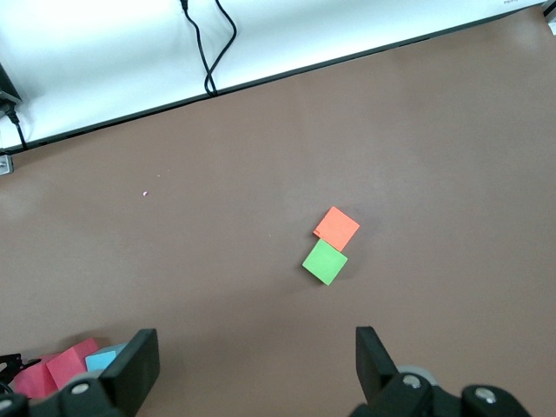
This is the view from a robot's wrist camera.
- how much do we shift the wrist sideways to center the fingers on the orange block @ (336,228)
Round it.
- Right 11 centimeters
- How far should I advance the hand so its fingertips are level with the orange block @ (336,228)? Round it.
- 43 centimeters
